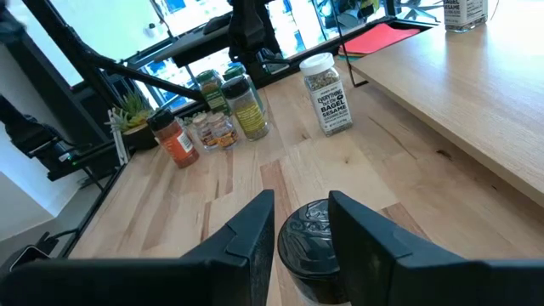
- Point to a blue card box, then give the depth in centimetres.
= Not in frame.
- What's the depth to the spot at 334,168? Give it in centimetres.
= 33.8
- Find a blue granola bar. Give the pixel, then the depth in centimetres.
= Can't see any blue granola bar.
